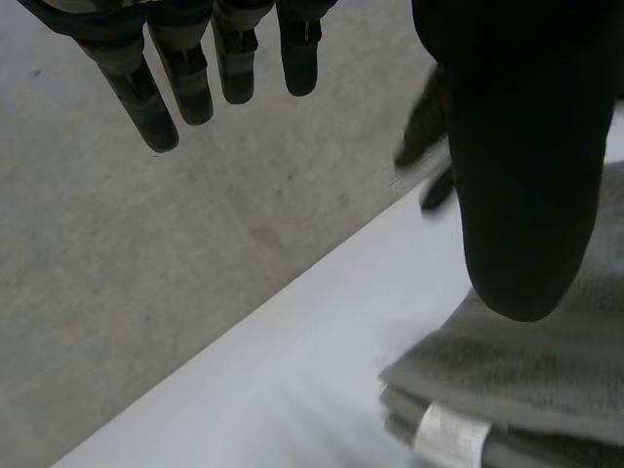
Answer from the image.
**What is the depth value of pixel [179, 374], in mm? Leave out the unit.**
615

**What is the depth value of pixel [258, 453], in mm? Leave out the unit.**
390

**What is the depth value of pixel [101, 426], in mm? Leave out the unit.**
584

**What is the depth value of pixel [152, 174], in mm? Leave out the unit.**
620

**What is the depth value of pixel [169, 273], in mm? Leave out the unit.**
632

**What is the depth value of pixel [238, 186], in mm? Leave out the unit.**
685

